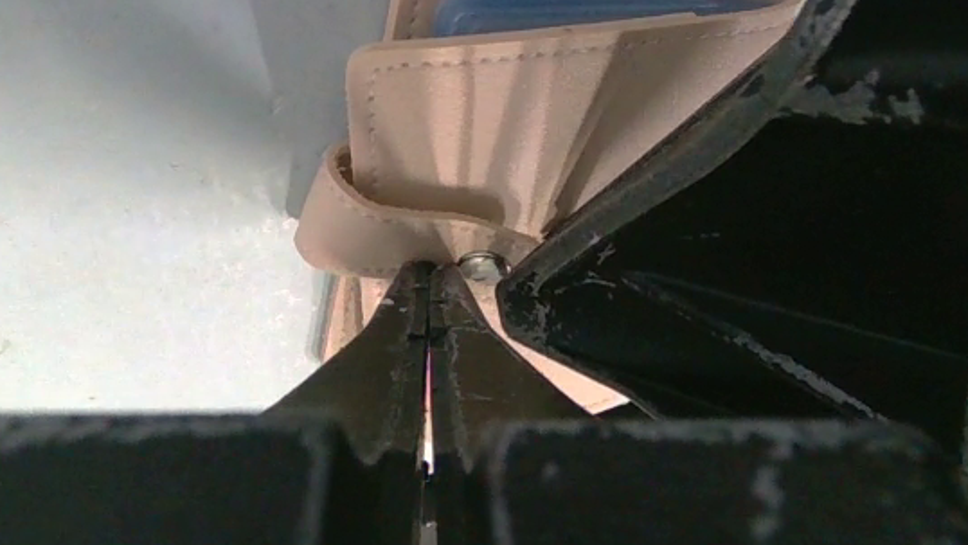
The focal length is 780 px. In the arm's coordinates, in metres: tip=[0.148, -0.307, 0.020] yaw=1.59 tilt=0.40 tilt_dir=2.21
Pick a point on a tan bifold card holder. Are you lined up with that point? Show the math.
Tan bifold card holder: pixel (499, 119)
Spot straight below the gripper: (409, 239)
Gap right in the picture ≈ 0.012 m
Gap up in the picture ≈ 0.036 m
Picture right, in the arm's axes = (cos(yaw), sin(yaw)) = (cos(1.59), sin(1.59)) = (-0.019, 1.000)
Picture up, in the arm's axes = (-sin(yaw), cos(yaw)) = (-1.000, -0.019)
Move = gap right × picture right + gap up × picture up = 0.012 × (-0.019, 1.000) + 0.036 × (-1.000, -0.019) = (-0.036, 0.011) m
New position = tip + move = (0.148, -0.307) + (-0.036, 0.011) = (0.112, -0.296) m
Distance to move = √((-0.036)² + 0.011²) = 0.038 m
Lined up (within 0.02 m)? 0.038 ≥ 0.02, so no
